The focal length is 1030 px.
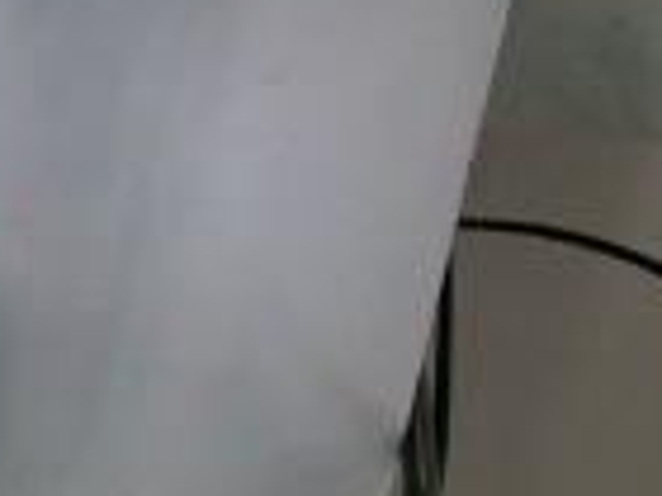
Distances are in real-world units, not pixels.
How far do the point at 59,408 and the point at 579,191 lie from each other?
0.787 meters

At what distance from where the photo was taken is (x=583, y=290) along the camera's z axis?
1057 mm

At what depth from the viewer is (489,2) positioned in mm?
286

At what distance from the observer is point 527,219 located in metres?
1.022

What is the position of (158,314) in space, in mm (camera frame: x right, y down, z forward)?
(-51, 19, 299)

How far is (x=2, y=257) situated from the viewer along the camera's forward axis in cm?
28.5

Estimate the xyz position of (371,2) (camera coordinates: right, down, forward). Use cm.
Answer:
(1.0, -6.7, 28.0)

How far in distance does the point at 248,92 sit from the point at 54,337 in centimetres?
9.2

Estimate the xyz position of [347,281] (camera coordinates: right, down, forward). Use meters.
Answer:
(0.003, 0.009, 0.306)

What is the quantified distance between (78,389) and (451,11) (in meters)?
0.152

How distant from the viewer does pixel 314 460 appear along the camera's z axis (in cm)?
32.5

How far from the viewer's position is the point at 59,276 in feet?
0.951

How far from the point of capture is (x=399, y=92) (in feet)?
0.951

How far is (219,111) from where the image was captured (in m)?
0.282

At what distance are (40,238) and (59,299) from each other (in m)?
0.020

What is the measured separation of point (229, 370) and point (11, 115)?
0.325ft

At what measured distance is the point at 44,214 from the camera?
0.928 feet
